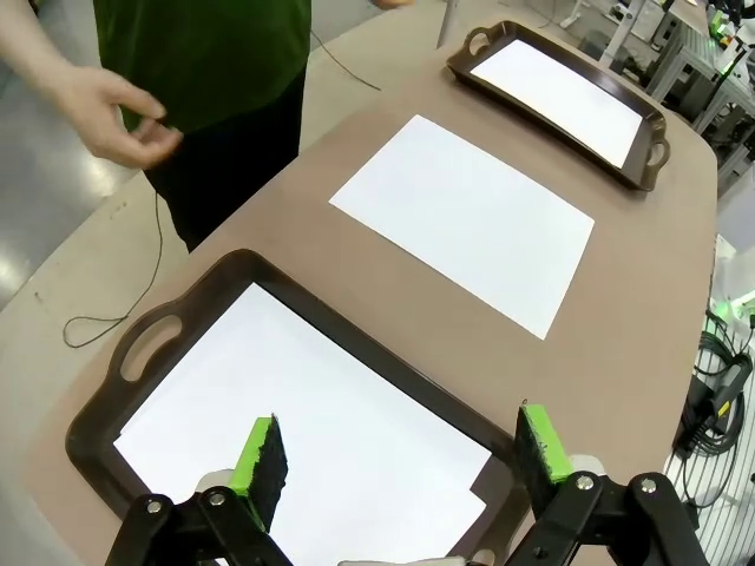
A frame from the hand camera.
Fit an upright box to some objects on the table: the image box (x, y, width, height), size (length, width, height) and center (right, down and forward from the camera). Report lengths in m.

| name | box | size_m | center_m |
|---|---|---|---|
| brown serving tray | [65, 250, 463, 303] | [0.419, 0.291, 0.025] | [-0.073, 0.170, 0.352] |

